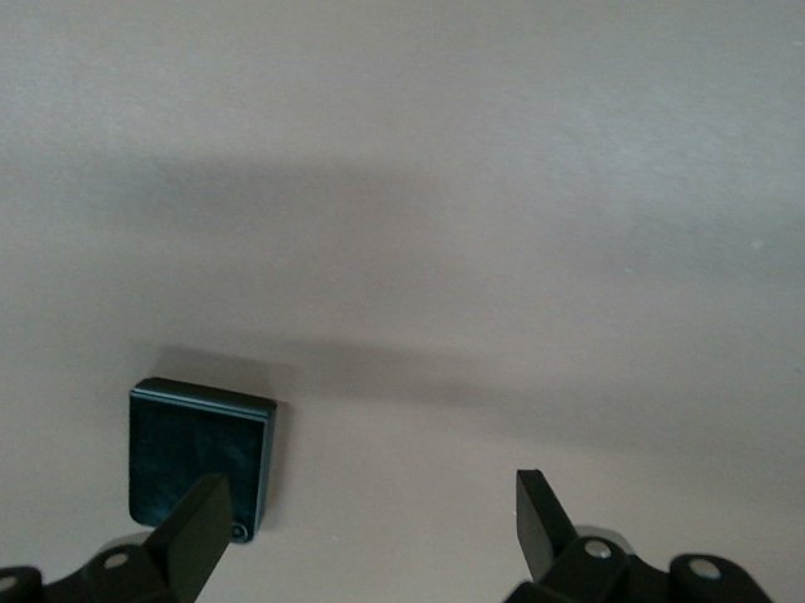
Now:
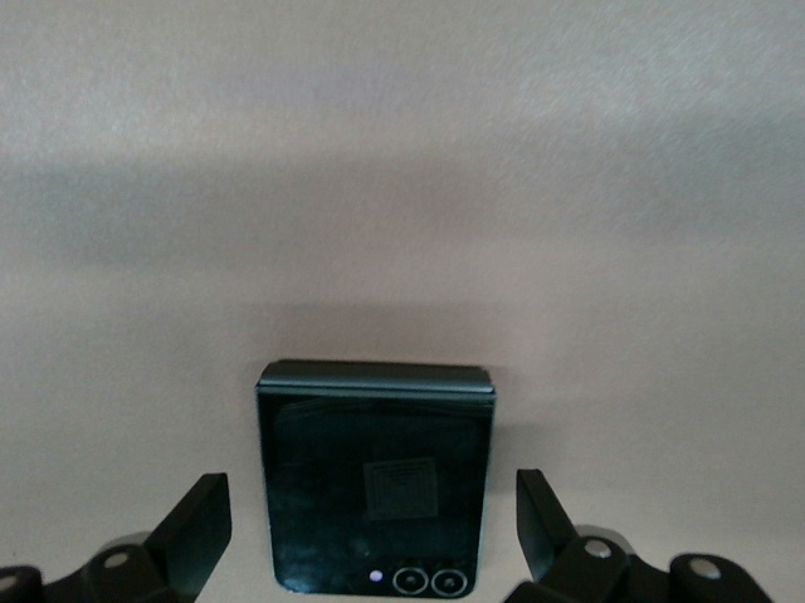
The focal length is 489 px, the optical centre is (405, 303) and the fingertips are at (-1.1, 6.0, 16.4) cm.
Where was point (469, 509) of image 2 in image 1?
[250, 485]
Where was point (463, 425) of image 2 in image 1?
[248, 432]
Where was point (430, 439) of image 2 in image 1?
[229, 438]
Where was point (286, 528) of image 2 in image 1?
[139, 483]
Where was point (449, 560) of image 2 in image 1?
[238, 517]
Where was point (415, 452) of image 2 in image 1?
[221, 446]
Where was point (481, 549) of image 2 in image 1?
[257, 512]
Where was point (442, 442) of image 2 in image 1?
[236, 441]
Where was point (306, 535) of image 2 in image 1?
[151, 489]
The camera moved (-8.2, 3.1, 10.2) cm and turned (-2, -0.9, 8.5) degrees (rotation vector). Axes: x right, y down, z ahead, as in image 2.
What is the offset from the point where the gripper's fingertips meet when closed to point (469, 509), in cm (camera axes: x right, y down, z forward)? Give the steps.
In image 1: (250, 485)
Lens distortion: small
With the camera's turn undone = (250, 485) rotated by (2, 0.9, -8.5) degrees = (287, 485)
Disparity in x = 287 - 469 = -182 px
Pixels from centre = 287 - 405 = -118 px
Depth = (focal length · move right - pixels from centre · move ahead) / disparity = (489 · (-8.2) - (-118) · 10.2) / (-182) = (-4009.8 - (-1203.6)) / (-182) = -2806.2 / (-182) = 15.4 cm
Right of the camera = (x - centre x) · depth / focal length = (469 - 405) · 15.4 / 489 = 2.0 cm
Down from the camera = (y - centre y) · depth / focal length = (509 - 303) · 15.4 / 489 = 6.5 cm
From the fingertips = (right, down, depth) - fingertips = (2.0, 6.5, 15.4) - (-1.1, 6.0, 16.4) = (3.1, 0.5, -1.0) cm
Between the fingers? maybe
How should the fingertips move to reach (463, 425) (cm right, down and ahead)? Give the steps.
In image 1: (248, 432)
Lens distortion: small
With the camera's turn undone = (248, 432) rotated by (2, 0.9, -8.5) degrees = (277, 434)
Disparity in x = 277 - 463 = -186 px
Pixels from centre = 277 - 405 = -128 px
Depth = (focal length · move right - pixels from centre · move ahead) / disparity = (489 · (-8.2) - (-128) · 10.2) / (-186) = (-4009.8 - (-1305.6)) / (-186) = -2704.2 / (-186) = 14.5 cm
Right of the camera = (x - centre x) · depth / focal length = (463 - 405) · 14.5 / 489 = 1.7 cm
Down from the camera = (y - centre y) · depth / focal length = (425 - 303) · 14.5 / 489 = 3.6 cm
From the fingertips = (right, down, depth) - fingertips = (1.7, 3.6, 14.5) - (-1.1, 6.0, 16.4) = (2.8, -2.4, -1.9) cm
Between the fingers? no
